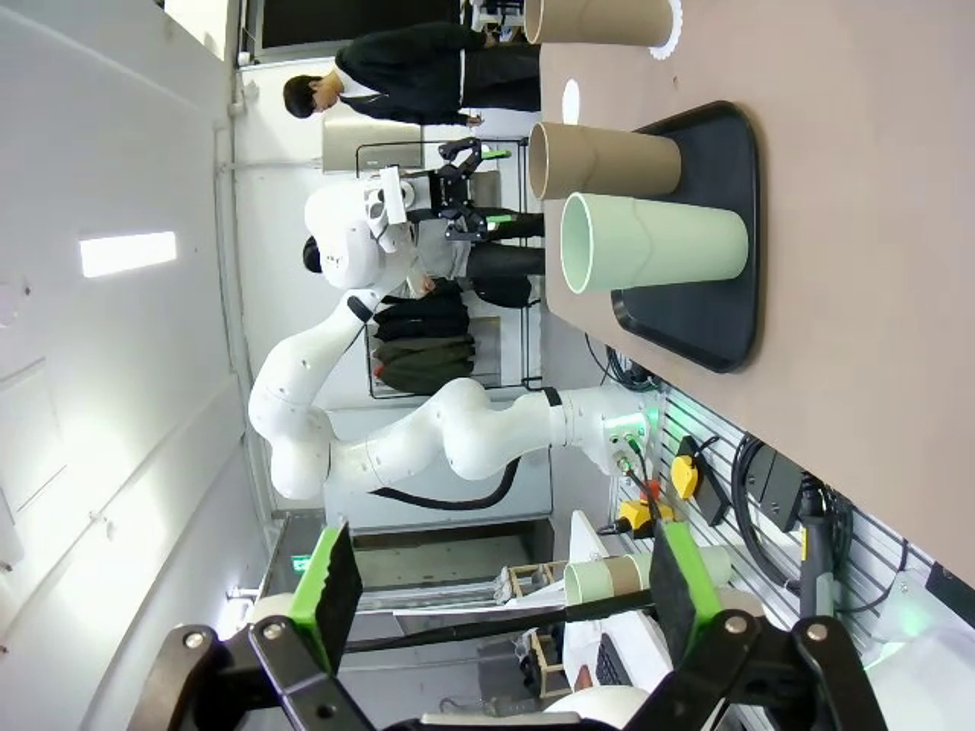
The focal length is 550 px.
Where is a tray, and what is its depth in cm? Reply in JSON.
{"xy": [706, 320], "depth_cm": 54.9}
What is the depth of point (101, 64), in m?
2.13
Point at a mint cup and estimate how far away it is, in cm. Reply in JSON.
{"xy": [620, 242], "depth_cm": 42.6}
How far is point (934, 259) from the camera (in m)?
0.26
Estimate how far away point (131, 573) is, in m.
2.44
